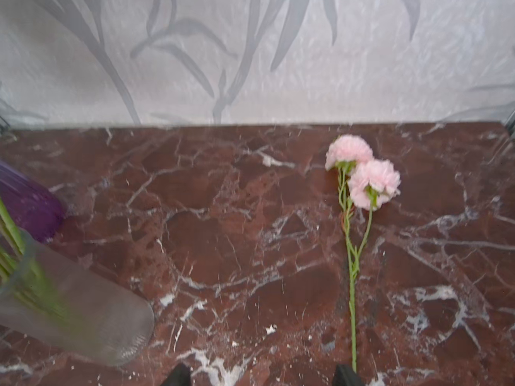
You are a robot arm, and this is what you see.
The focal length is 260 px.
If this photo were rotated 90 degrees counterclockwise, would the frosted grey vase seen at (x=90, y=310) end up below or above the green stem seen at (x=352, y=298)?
below
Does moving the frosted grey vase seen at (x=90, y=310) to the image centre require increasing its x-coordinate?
yes
